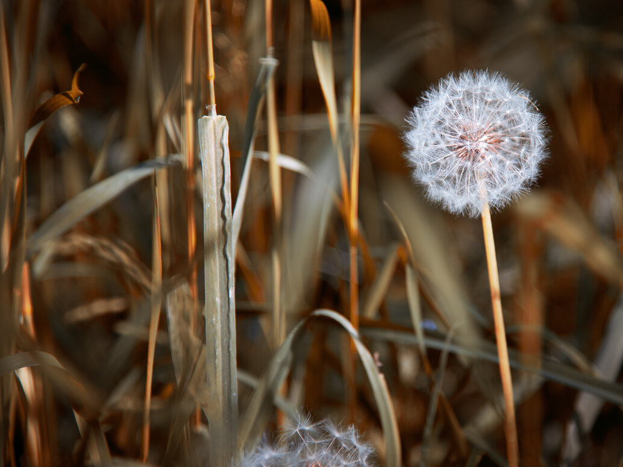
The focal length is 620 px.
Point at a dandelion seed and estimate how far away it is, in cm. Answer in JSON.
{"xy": [475, 142], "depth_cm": 19.1}
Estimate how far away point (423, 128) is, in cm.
19.7
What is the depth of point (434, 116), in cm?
19.8
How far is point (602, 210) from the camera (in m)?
0.353
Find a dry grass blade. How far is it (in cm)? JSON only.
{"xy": [607, 364], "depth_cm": 26.1}
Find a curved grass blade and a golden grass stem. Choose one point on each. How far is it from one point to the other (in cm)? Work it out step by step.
Curved grass blade: at (94, 200), depth ~ 20.6 cm
Golden grass stem: at (275, 209), depth ~ 21.3 cm
Offset in the image plane ~ 5.9 cm
Depth offset = 21.3 - 20.6 = 0.7 cm
Total distance = sqrt(offset in the image plane**2 + depth offset**2) = sqrt(5.9**2 + 0.7**2) = 5.9 cm
